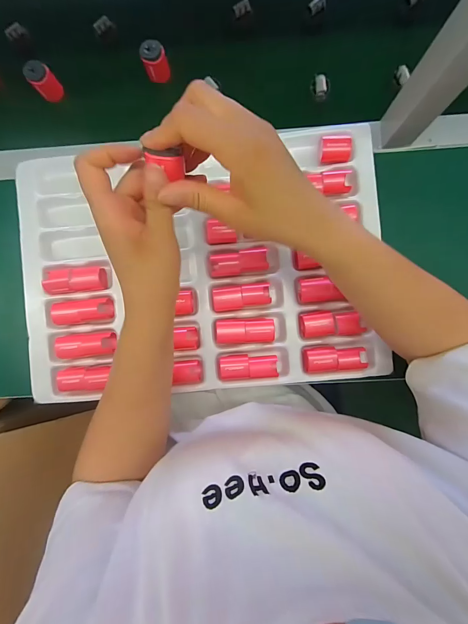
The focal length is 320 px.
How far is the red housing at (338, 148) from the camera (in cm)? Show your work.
Edge pixels: (320, 149), (352, 149)
True size ~ 4.0 cm
Size in the image = 352 - 320 = 32 px
Depth = focal length * true size / size in the image = 320 * 4.0 / 32 = 40.0 cm
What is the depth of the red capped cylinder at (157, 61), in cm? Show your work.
Edge pixels: (148, 39), (162, 83)
True size ~ 6.1 cm
Size in the image = sqrt((162 - 148)**2 + (83 - 39)**2) = 46 px
Depth = focal length * true size / size in the image = 320 * 6.1 / 46 = 42.4 cm
